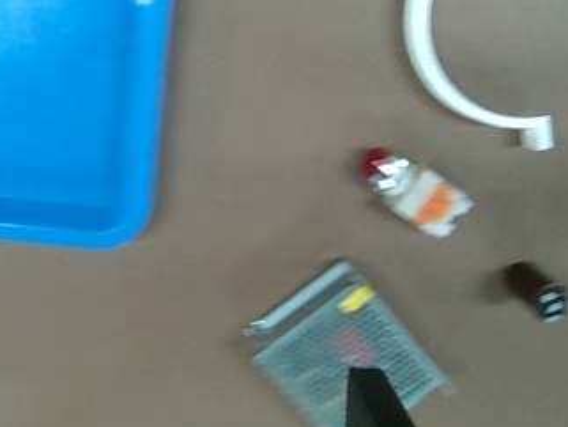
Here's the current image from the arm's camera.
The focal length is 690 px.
Q: Now determine: the spot at column 38, row 29 or the spot at column 276, row 387, which is farther from the camera?
A: the spot at column 276, row 387
Q: Depth of the capacitor at pixel column 535, row 289 from the viewer, in centimetres?
A: roughly 54.0 cm
Q: Guess how far the spot at column 552, row 2 is from the lens. In centimetres, please.
A: roughly 52.0 cm
Q: Looking at this photo, what's the depth of the spot at column 416, row 394, in centimetres?
A: roughly 56.0 cm
Q: Is the spot at column 181, row 158 at less than 100 cm from the camera? Write 1 for yes and 0 for no.
A: 1
Q: Could you estimate how far the spot at column 181, row 277 is from the camera, in centimetres?
A: roughly 54.4 cm
Q: Is the separation between the spot at column 499, row 296 and the camera under 30 cm? Write 1 for yes and 0 for no.
A: 0
